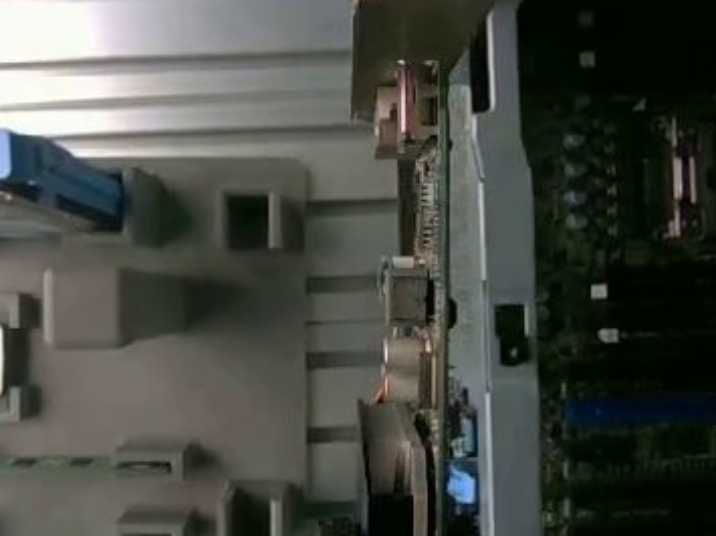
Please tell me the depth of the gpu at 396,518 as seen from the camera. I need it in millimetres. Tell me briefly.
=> Seen from the camera, the gpu at 396,518 lies at a depth of 135 millimetres.
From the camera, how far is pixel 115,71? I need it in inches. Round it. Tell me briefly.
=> Pixel 115,71 sits 17 inches from the camera.
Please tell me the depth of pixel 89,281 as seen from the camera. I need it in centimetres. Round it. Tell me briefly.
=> Looking through the camera, pixel 89,281 is about 28 centimetres away.
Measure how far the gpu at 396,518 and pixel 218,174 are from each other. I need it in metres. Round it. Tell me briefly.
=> The Euclidean distance from the gpu at 396,518 to pixel 218,174 measures 0.31 metres.
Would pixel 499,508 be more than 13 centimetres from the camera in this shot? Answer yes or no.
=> Yes
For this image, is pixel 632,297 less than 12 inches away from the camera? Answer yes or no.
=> No
